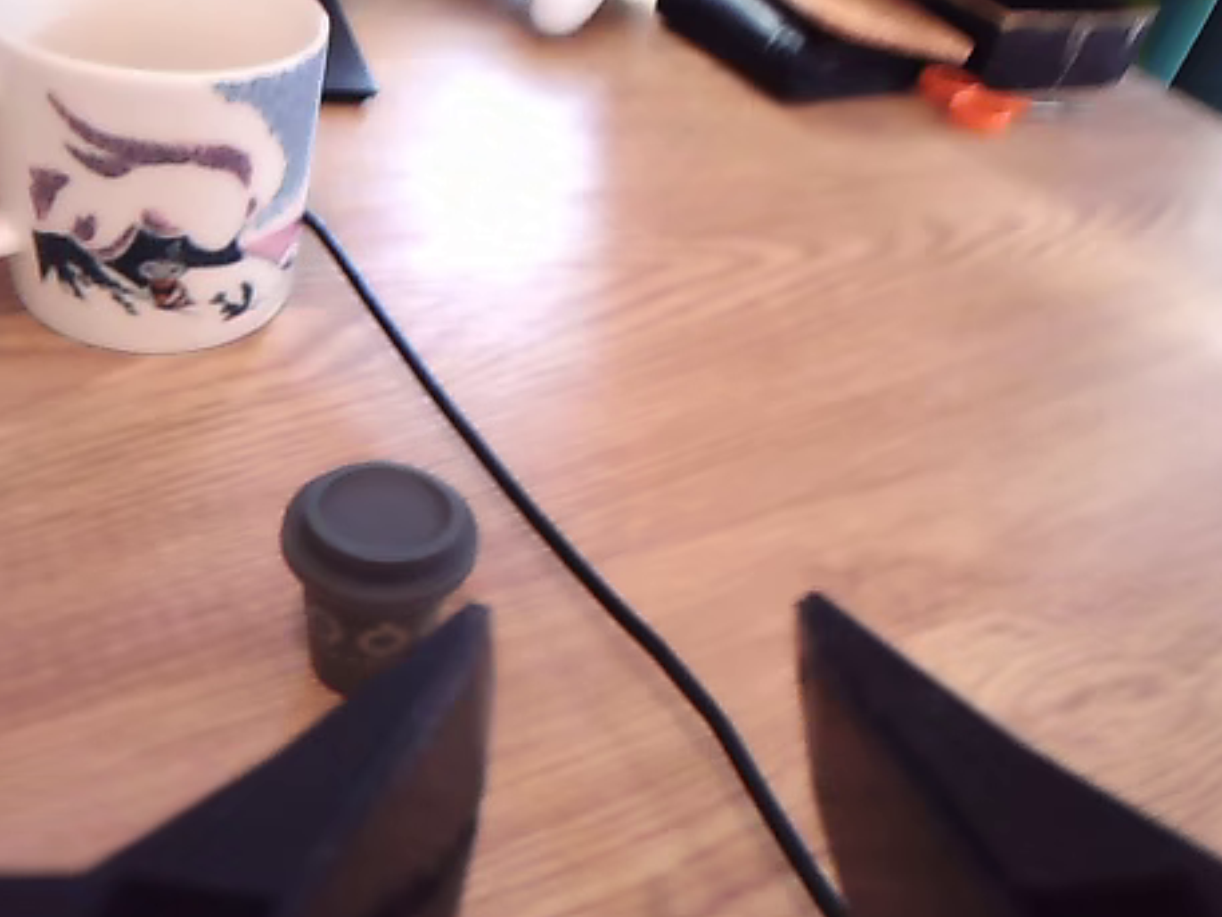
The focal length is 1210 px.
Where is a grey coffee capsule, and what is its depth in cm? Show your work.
Position in the image: (375, 568)
Endpoints: (302, 607), (456, 491)
Apparent span = √((456 − 302)² + (607 − 491)²) = 193 px
Real span ≈ 3.4 cm
Distance = focal length × real span ÷ apparent span = 1210 × 3.4 ÷ 193 = 21.3 cm
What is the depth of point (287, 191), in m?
0.30
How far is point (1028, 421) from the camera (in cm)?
35.9
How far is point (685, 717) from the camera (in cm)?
24.4
